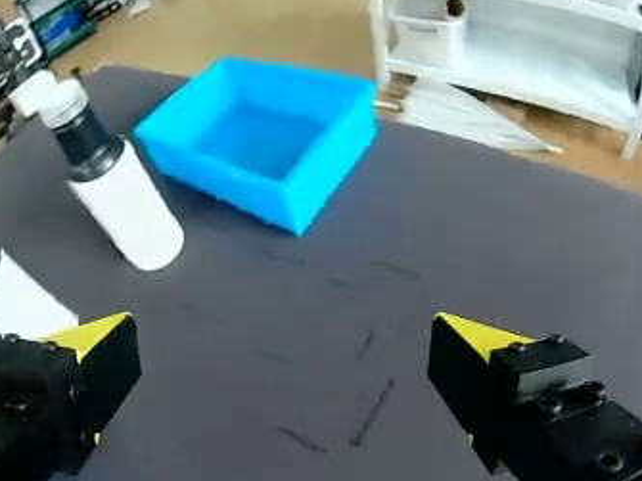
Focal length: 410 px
At what distance from the camera does pixel (422,83) appear in m?
Answer:
1.52 metres
Quick one: pixel (273,330) nearer the lens than pixel (6,77)? True or false?
Answer:
True
In terms of depth, which comes first from the camera: pixel (259,37) or pixel (328,374)?
Answer:
Pixel (328,374)
What distance is pixel (68,131) from the camera at in m?
Answer:
0.26 metres
Depth of pixel (468,37) from the viewer in m?
Answer:
1.55 metres
Estimate the distance that separates pixel (259,37) and pixel (468,37). I need it in m.
Answer:
1.36 metres
